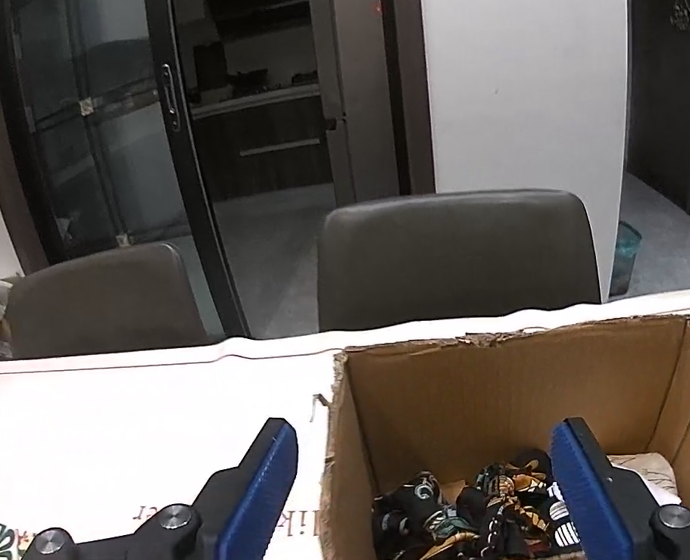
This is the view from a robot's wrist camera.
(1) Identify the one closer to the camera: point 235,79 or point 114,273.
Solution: point 114,273
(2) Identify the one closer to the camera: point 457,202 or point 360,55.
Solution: point 457,202
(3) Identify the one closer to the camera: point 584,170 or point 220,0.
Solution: point 584,170
